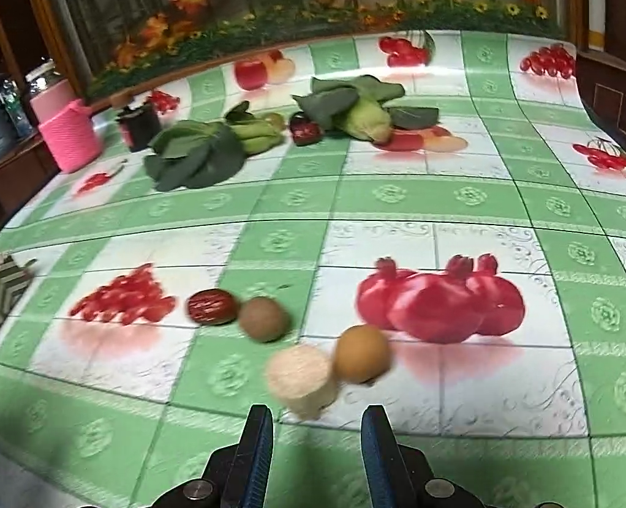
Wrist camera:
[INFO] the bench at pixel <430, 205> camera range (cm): 25.0
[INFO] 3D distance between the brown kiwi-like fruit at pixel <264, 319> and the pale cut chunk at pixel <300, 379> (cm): 4.1
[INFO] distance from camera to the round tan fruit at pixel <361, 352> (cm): 14.6
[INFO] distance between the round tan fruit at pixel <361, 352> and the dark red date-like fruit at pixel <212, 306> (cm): 8.5
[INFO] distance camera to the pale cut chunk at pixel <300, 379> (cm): 14.2
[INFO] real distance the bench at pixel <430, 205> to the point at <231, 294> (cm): 14.5
